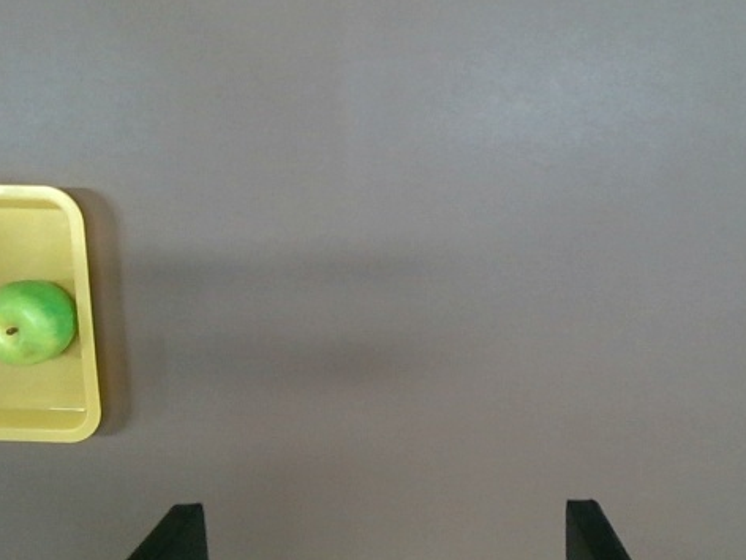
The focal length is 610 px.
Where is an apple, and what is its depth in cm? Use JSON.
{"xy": [29, 318], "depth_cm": 56.6}
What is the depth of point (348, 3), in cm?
56.6
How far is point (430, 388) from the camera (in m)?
0.638
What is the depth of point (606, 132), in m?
0.580
